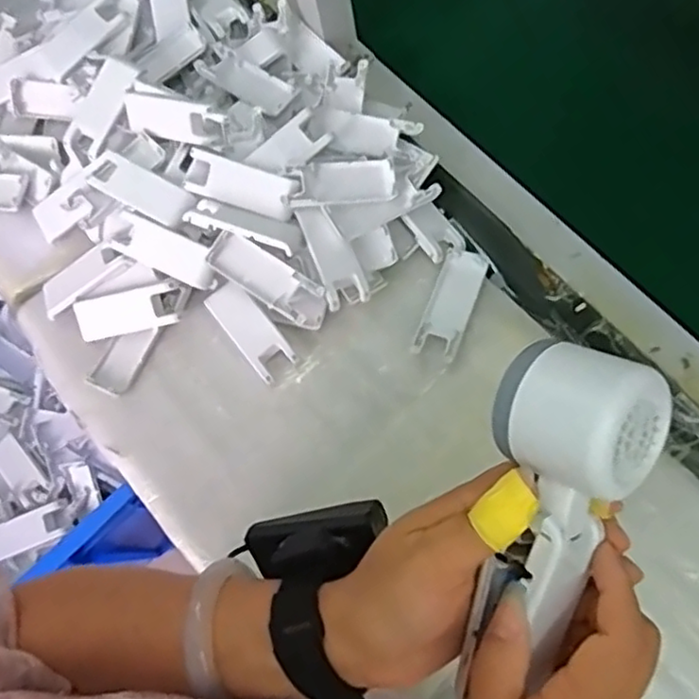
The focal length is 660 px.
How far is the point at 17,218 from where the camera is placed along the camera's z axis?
664 mm

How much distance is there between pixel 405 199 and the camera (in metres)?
0.598

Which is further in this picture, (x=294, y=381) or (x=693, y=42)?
(x=693, y=42)

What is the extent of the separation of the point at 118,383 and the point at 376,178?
0.300 m

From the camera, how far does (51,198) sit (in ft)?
2.079

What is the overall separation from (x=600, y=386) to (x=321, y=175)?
394 mm

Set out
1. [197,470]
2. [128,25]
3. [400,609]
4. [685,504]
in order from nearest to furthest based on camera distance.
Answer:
1. [400,609]
2. [685,504]
3. [197,470]
4. [128,25]

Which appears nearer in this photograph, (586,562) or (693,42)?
(586,562)

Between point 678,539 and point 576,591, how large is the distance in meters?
0.270

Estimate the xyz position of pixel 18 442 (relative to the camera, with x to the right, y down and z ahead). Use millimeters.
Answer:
(-380, 107, 757)

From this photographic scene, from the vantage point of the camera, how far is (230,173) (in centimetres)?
59.1

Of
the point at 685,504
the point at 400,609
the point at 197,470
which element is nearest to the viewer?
the point at 400,609

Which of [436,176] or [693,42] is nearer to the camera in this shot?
[436,176]

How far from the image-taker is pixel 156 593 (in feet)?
1.108

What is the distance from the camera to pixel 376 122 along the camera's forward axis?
2.039ft

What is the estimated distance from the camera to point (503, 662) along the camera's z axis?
0.905ft

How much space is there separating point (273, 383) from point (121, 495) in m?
0.187

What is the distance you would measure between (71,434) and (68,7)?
46.6 cm

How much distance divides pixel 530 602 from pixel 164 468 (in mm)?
385

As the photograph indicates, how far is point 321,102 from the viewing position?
635 mm

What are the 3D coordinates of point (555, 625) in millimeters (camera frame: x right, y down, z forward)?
(92, 123, 298)

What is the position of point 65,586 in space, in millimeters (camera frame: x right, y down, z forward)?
(-151, 126, 352)

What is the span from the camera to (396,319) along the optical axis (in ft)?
1.925
